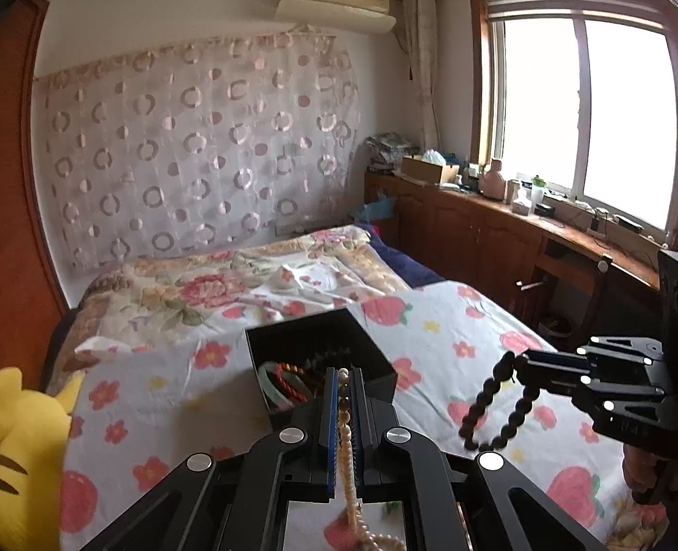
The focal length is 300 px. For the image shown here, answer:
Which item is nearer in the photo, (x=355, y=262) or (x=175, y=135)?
(x=355, y=262)

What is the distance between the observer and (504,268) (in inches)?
53.30

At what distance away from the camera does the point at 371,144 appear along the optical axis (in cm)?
217.2

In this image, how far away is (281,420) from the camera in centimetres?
22.9

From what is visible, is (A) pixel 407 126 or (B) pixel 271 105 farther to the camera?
(A) pixel 407 126

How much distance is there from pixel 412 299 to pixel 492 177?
4.695ft

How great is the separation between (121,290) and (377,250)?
112.5 centimetres

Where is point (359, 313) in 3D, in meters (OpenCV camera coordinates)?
(0.031, 0.058, 0.452)

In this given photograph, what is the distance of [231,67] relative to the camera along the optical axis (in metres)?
1.518

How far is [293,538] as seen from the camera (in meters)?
0.164

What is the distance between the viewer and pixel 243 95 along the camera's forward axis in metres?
1.645

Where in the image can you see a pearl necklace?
(347, 439)

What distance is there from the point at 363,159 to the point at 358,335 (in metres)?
2.156

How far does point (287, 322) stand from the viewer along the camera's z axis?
339mm

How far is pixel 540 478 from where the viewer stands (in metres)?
0.191

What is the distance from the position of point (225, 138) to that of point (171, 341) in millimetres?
1476

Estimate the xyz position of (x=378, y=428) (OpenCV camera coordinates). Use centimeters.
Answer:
(1.2, 4.6, 8.2)

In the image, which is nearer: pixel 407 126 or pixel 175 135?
pixel 175 135
